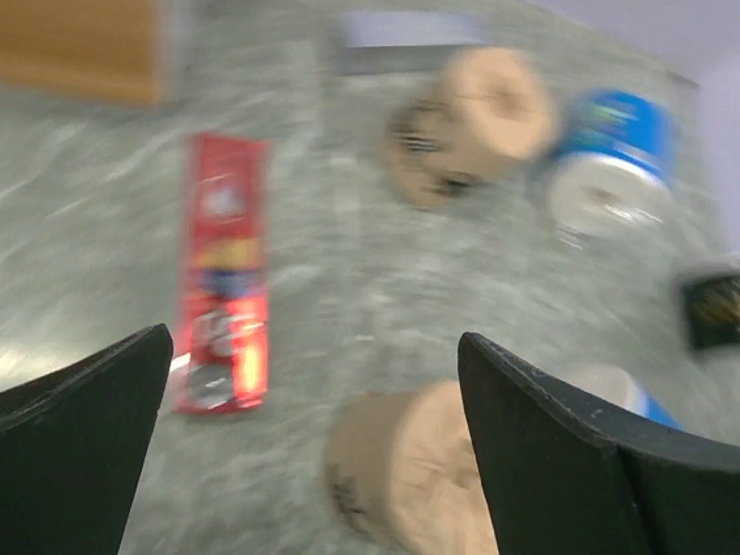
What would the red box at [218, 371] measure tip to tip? about 19.3 centimeters
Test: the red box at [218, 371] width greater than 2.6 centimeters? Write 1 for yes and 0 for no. 1
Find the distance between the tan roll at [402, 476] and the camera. about 28.5 centimeters
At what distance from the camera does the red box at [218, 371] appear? about 33.2 centimeters
